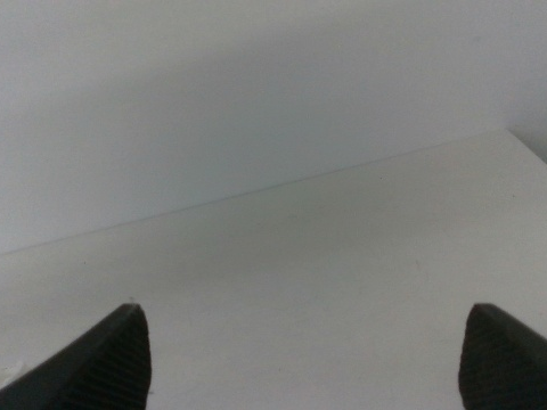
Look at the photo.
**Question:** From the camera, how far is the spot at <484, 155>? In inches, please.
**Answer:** The spot at <484, 155> sits about 22.7 in away.

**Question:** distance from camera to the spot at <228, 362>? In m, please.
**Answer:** I'd say 0.393 m.

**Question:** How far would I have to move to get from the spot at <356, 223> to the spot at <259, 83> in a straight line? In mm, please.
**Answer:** Somewhere around 205 mm.

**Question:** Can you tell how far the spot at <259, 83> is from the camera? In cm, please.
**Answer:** 60.1 cm or so.

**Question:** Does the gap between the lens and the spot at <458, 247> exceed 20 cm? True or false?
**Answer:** True.

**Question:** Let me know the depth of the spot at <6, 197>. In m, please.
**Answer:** Roughly 0.685 m.

